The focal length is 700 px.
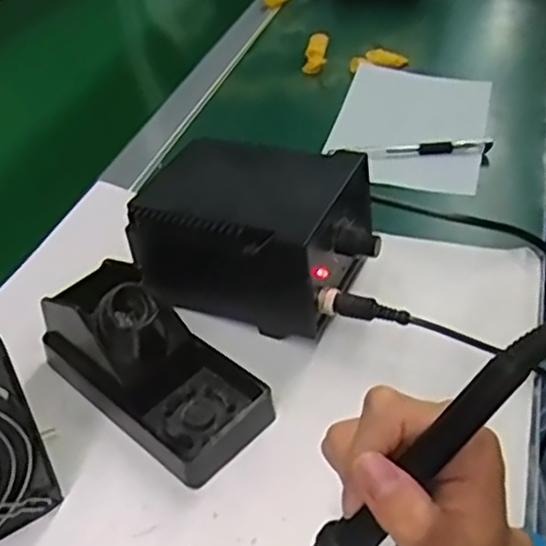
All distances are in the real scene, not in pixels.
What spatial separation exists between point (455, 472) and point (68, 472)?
23.2 centimetres

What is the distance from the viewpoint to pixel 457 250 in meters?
0.541

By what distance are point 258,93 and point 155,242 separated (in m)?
0.348

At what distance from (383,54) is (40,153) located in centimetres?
60.2

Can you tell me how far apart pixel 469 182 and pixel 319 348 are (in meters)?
0.228

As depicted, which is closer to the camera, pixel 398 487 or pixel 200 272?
pixel 398 487

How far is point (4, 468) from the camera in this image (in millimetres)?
342

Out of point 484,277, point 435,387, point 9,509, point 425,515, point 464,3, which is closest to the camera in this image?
point 425,515

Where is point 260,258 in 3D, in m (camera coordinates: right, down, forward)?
(-0.008, -0.009, 0.448)

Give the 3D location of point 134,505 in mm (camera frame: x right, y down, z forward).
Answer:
(-77, 129, 393)

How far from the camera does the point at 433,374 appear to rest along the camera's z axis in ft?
1.513

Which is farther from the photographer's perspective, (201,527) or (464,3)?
(464,3)

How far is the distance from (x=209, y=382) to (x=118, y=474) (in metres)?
0.079

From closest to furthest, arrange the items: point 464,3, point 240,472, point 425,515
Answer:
1. point 425,515
2. point 240,472
3. point 464,3

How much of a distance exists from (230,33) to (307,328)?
0.532 meters

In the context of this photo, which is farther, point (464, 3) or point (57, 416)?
point (464, 3)

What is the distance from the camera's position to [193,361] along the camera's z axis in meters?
0.446

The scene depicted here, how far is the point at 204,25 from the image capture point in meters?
1.971

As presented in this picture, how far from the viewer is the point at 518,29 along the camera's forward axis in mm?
909

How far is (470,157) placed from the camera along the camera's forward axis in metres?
0.626

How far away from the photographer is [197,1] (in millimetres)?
1905

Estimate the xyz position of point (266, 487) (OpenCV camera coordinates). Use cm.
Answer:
(-0.4, 12.2, 40.2)

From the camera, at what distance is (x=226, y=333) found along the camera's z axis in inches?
19.16
